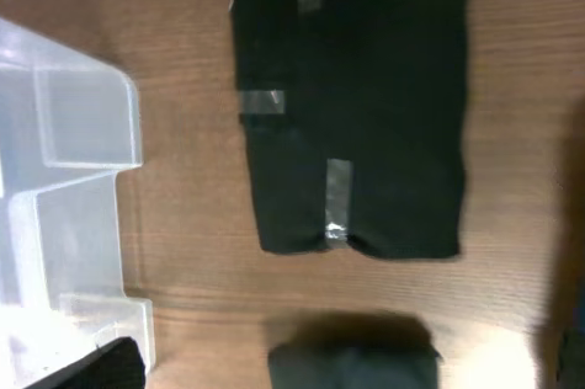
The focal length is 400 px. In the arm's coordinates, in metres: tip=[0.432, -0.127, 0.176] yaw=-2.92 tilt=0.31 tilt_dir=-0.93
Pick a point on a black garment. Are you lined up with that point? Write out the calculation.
Black garment: at (362, 56)
Spot straight below the gripper: (365, 234)
Error right in the picture ≈ -0.001 m
Error up in the picture ≈ 0.100 m
Picture right, in the arm's axes = (cos(yaw), sin(yaw)) = (cos(-2.92), sin(-2.92)) = (-0.976, -0.220)
Picture up, in the arm's axes = (-sin(yaw), cos(yaw)) = (0.220, -0.976)
Move = error right · picture right + error up · picture up = -0.001 · (-0.976, -0.220) + 0.100 · (0.220, -0.976) = (0.023, -0.097) m
New position = tip + move = (0.432, -0.127) + (0.023, -0.097) = (0.455, -0.224) m
Length of the move = √(0.023² + (-0.097)²) = 0.100 m
Lined up (within 0.02 m)? 0.100 ≥ 0.02, so no
